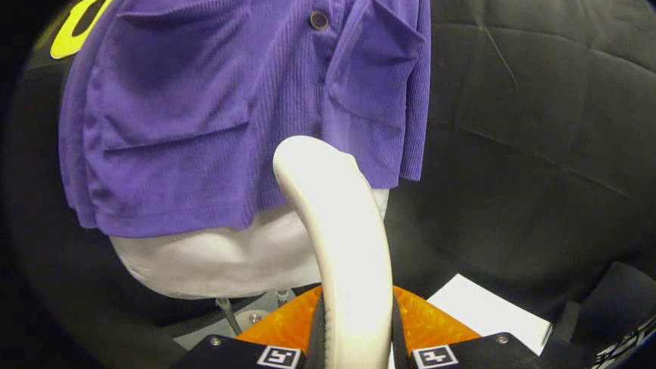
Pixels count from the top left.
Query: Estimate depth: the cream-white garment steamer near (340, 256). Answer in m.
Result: 0.107
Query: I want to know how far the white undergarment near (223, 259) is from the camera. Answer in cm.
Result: 17.6
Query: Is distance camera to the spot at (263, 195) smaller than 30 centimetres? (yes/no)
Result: Yes.
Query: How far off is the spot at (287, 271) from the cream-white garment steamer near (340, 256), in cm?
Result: 13.4
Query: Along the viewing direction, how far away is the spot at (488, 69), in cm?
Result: 46.3
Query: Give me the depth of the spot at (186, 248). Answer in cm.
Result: 16.1
